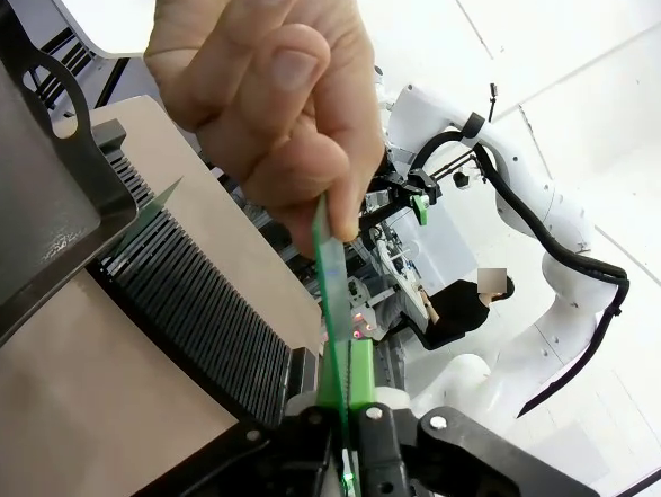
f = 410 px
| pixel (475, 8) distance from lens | 3.28 meters |
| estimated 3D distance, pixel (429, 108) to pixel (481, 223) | 3.66 meters |
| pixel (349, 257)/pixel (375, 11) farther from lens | pixel (375, 11) |
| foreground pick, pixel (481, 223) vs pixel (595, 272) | pixel (595, 272) |
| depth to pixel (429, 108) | 0.62 meters |
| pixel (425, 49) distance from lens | 3.48 meters |
